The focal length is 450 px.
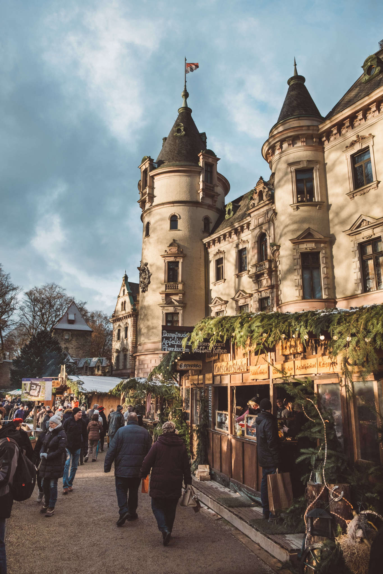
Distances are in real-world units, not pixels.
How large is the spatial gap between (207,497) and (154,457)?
3.36 metres

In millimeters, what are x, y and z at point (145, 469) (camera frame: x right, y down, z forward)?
(-714, 2835, 6938)

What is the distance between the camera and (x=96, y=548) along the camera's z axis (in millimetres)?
6508

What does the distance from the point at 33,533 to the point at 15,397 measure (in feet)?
117

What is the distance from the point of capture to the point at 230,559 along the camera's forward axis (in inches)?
246

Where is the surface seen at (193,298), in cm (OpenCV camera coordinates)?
(12, 87, 3253)

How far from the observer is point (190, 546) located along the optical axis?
6.77 meters

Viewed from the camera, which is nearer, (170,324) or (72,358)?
(170,324)

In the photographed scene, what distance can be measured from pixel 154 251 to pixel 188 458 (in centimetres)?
2749

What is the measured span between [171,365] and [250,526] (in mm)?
6340

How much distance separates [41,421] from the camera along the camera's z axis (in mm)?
16609

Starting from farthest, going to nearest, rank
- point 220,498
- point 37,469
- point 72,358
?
point 72,358
point 37,469
point 220,498

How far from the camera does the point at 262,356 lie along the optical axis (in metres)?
9.63

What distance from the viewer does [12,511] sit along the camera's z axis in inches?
348

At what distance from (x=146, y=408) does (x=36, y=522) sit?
1338 cm

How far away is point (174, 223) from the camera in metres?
34.1

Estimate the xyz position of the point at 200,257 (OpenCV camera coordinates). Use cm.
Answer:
(67, -219, 3344)

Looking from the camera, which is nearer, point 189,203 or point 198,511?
point 198,511

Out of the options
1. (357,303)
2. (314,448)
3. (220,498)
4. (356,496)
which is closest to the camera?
(356,496)

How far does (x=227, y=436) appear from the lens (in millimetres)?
10797

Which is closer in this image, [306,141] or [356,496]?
[356,496]

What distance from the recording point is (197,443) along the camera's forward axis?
1279 centimetres

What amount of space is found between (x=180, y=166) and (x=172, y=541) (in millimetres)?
30353
